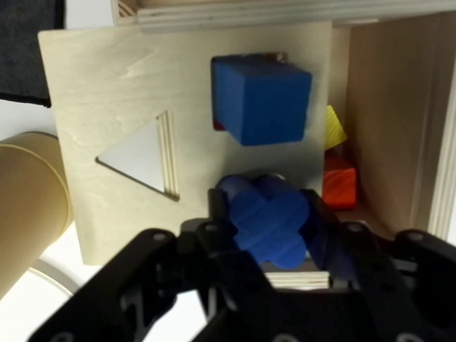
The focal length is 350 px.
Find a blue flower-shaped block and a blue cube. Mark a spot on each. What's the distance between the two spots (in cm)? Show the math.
Blue flower-shaped block: at (270, 218), depth ≈ 14.2 cm
Blue cube: at (270, 100), depth ≈ 12.5 cm
Difference across the image ≈ 4.5 cm
Depth difference = 14.2 − 12.5 = 1.7 cm
Total distance = √(difference across the image² + depth difference²) = √(4.5² + 1.7²) = 4.8 cm
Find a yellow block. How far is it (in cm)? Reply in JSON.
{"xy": [334, 128], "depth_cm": 25.0}
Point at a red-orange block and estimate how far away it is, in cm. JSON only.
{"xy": [338, 187], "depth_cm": 23.6}
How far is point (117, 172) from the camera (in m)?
0.175
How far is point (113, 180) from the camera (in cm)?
17.7
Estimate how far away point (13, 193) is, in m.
0.227
